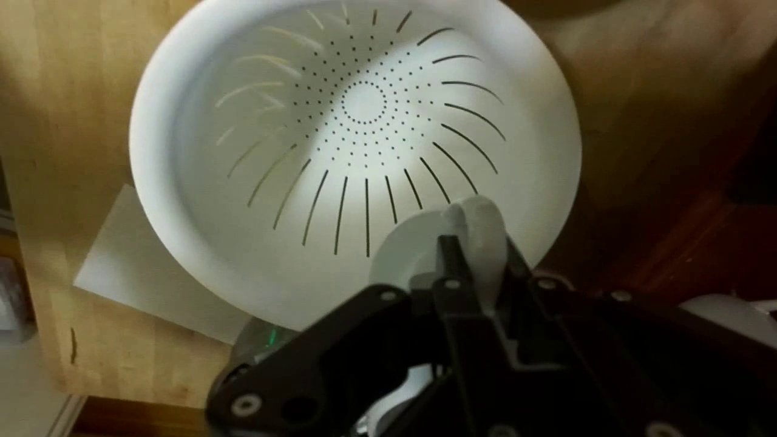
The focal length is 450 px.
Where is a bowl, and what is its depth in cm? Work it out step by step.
Location: (153, 158)
Opposite edges: (130, 165), (580, 165)
Size in pixels = 580 - 130 = 450 px
Actual size ~ 26.1 cm
Distance from the camera = focal length * actual size / size in pixels = 450 * 26.1 / 450 = 26.1 cm
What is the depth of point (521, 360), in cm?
13.0
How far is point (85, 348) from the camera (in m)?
0.599
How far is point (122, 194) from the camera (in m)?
0.454
